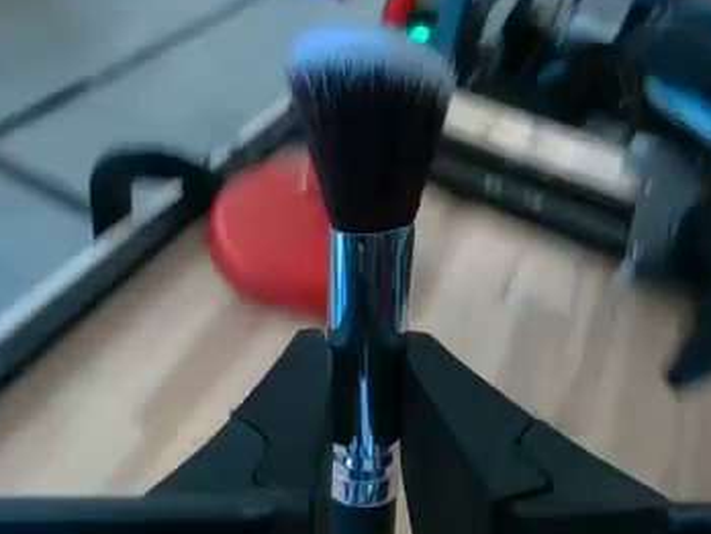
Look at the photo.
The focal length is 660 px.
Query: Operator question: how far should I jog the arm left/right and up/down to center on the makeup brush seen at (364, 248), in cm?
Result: Left 0.3 centimeters and up 2.3 centimeters.
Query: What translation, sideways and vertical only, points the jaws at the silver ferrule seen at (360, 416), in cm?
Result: Left 0.3 centimeters and down 0.3 centimeters.
